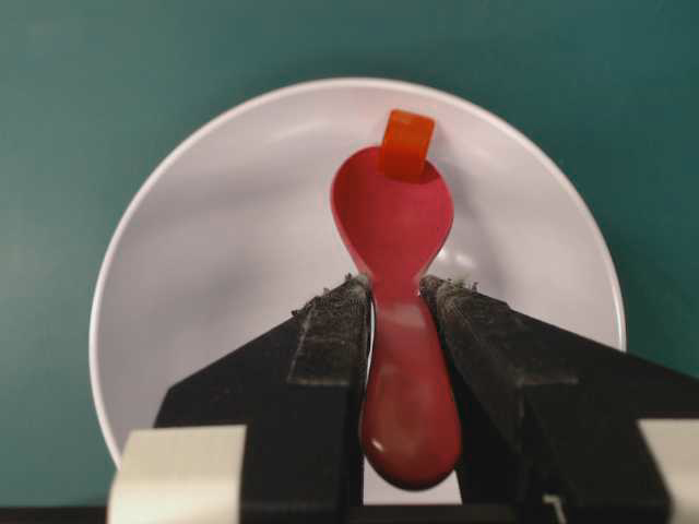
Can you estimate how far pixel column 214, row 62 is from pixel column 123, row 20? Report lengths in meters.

0.043 m

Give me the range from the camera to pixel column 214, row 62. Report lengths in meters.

0.289 m

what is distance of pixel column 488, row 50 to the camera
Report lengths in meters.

0.290 m

